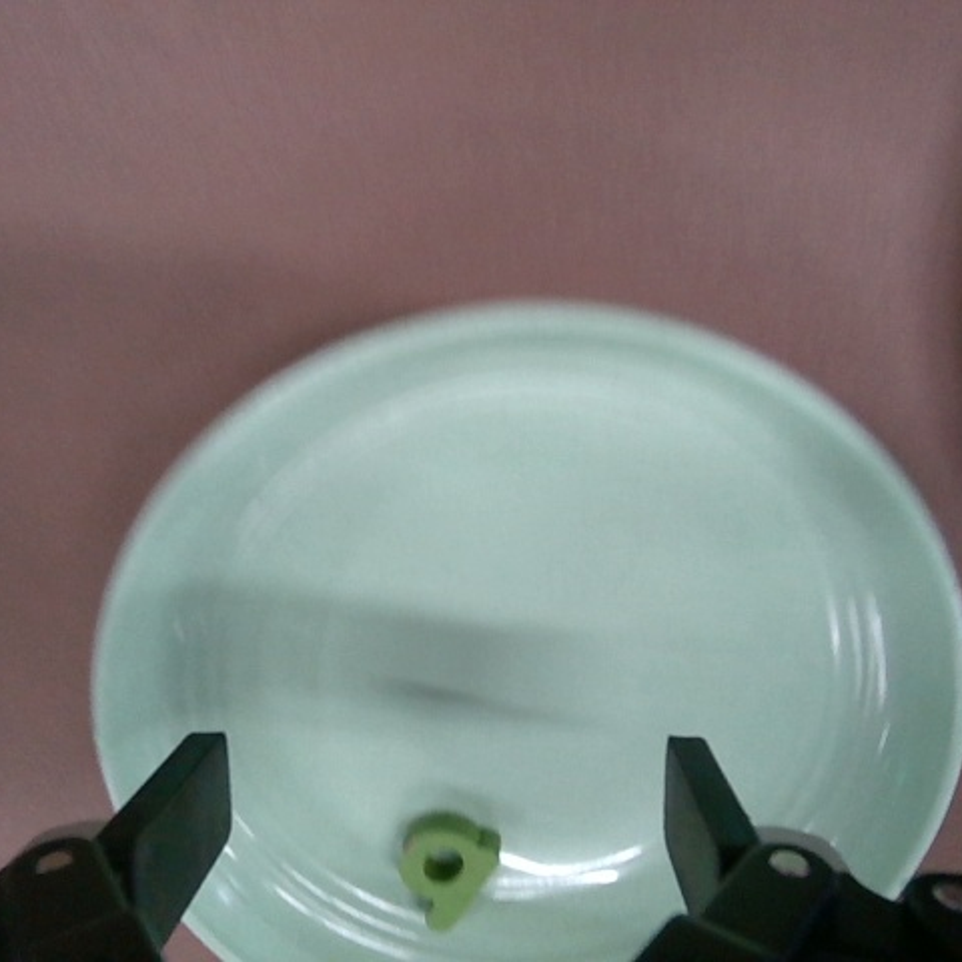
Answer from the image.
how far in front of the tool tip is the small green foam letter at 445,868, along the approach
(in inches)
roughly 1.6 in

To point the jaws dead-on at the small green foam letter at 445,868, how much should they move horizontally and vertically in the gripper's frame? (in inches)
0.1 in left and 1.7 in down

